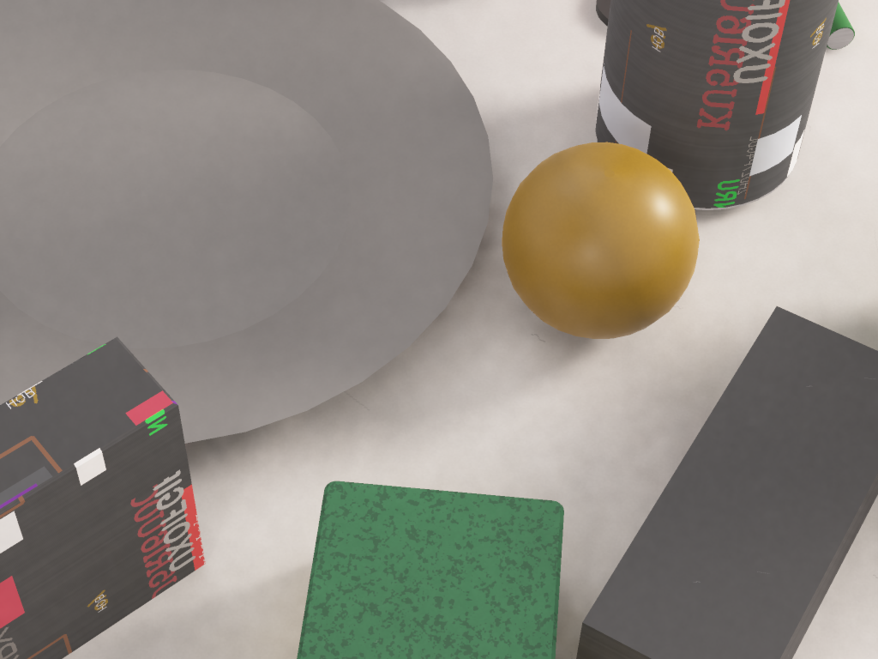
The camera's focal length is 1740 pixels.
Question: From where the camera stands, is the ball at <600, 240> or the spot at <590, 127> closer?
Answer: the ball at <600, 240>

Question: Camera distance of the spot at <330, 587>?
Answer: about 424 mm

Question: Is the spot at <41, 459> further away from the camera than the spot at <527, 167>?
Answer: no

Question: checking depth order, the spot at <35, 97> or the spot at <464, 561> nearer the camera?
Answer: the spot at <464, 561>

